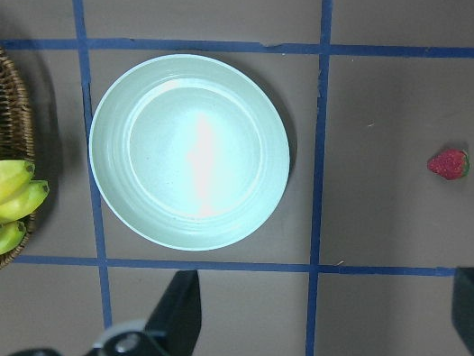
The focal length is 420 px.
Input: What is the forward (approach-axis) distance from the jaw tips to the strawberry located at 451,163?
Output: 26.1 cm along the approach axis.
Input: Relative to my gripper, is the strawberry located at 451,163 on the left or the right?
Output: That's right.
